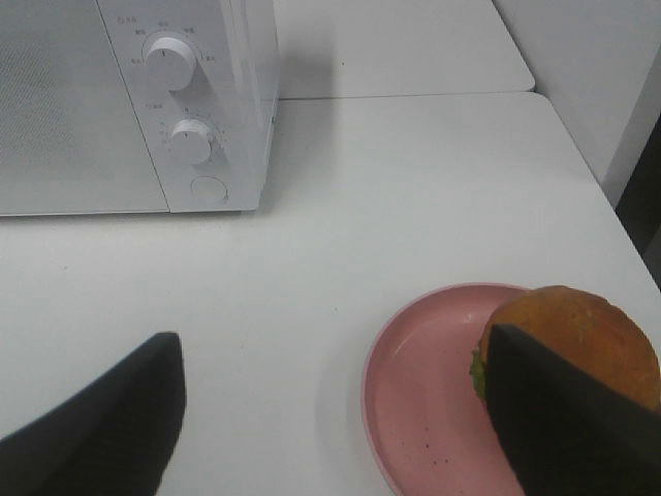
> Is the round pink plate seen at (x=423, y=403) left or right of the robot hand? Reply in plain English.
I'm going with right.
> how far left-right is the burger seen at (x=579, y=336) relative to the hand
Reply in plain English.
That's 144 mm right.
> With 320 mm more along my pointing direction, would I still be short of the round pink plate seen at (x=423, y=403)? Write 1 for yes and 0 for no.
0
